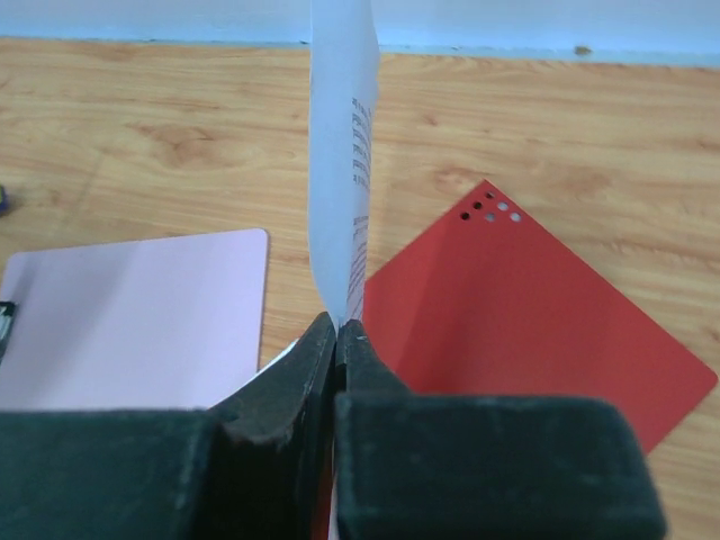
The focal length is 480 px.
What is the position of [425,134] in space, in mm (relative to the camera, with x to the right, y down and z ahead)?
(66, -136, 485)

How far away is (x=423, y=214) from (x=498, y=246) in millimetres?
79

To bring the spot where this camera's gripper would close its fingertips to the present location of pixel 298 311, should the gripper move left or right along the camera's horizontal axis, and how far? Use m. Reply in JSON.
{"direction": "left", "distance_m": 0.049}

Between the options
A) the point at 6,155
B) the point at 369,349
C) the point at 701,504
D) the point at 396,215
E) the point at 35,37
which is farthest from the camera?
the point at 35,37

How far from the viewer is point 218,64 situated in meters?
0.59

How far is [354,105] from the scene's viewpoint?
5.75 inches

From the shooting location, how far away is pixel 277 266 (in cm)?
46.1

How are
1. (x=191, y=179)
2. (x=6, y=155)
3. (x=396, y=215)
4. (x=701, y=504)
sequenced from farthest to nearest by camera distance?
1. (x=6, y=155)
2. (x=191, y=179)
3. (x=396, y=215)
4. (x=701, y=504)

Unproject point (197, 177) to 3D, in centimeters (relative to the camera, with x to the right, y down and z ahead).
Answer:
(-17.8, -10.2, 52.6)

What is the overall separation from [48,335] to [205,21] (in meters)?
0.41

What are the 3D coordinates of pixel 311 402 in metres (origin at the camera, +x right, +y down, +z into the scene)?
(-0.008, 0.022, 0.082)

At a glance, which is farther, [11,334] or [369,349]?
[11,334]

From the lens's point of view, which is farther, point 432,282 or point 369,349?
point 432,282

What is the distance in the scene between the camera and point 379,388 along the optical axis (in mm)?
88

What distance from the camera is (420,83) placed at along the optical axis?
511 millimetres

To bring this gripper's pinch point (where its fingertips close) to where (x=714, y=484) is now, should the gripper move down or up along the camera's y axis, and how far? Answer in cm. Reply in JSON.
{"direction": "down", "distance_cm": 12.8}

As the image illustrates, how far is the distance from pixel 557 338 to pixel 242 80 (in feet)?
1.47

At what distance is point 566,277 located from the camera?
0.39 meters

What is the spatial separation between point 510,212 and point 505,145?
0.271 ft

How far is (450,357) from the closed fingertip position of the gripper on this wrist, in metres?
0.25

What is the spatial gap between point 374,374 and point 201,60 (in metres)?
0.61

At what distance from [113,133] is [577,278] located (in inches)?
21.30

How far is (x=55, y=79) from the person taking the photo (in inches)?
25.41

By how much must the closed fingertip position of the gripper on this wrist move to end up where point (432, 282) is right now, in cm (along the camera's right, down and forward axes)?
(6.7, -0.6, 25.7)

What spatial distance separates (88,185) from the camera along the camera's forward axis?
1.821 ft

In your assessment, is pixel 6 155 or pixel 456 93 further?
pixel 6 155

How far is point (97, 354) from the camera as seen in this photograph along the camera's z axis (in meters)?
0.46
